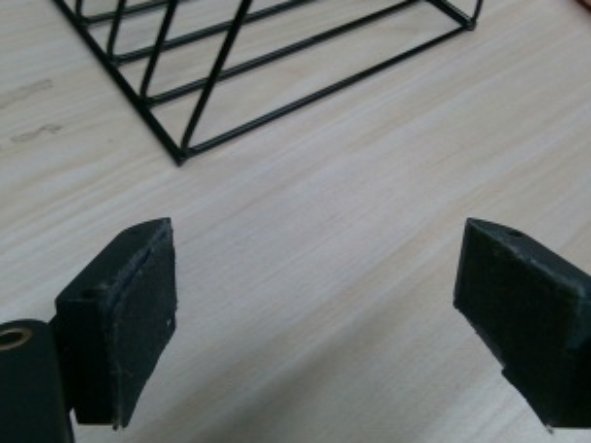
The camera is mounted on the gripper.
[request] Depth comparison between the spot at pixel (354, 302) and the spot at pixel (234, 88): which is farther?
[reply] spot at pixel (234, 88)
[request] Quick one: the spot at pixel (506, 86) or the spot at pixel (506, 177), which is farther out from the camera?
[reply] spot at pixel (506, 86)
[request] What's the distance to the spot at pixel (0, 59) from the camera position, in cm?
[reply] 18.2
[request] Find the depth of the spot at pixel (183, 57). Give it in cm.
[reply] 19.9
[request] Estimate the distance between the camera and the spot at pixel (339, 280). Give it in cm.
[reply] 15.1
